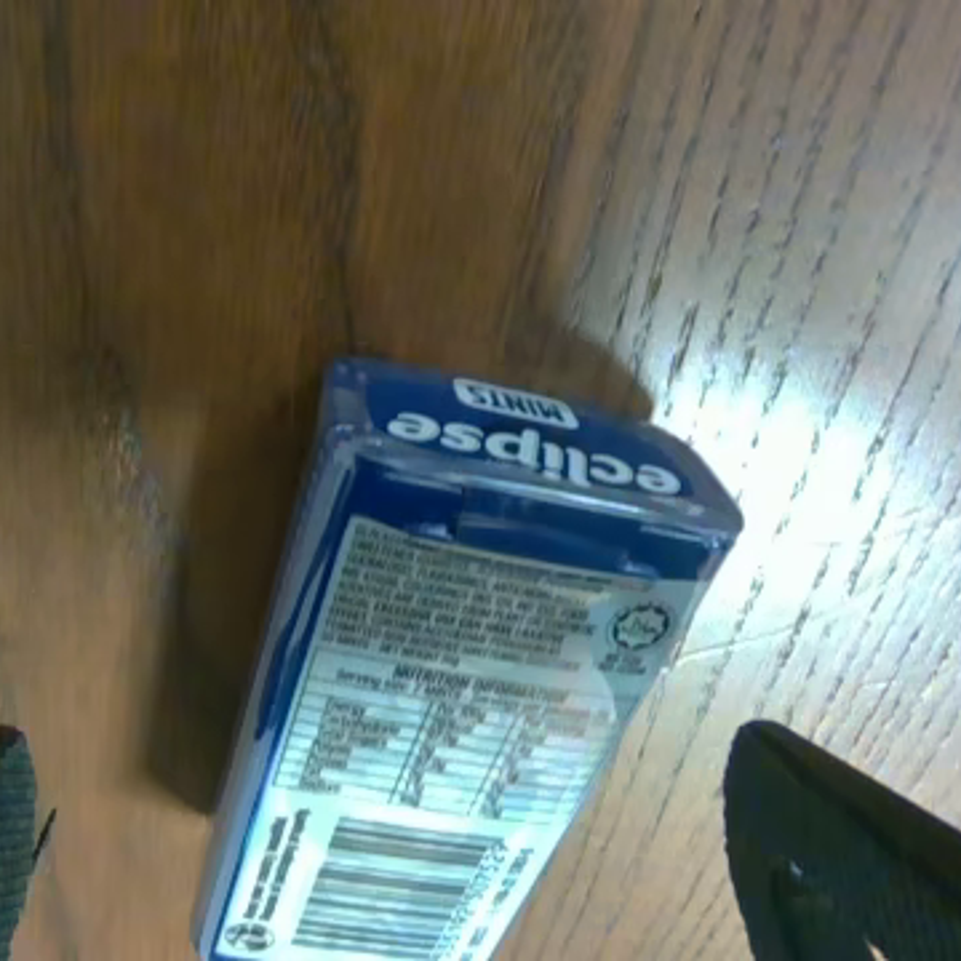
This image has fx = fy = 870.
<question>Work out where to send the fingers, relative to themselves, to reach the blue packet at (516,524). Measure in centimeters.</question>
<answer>1.3 right, 3.8 up, 0.8 back</answer>
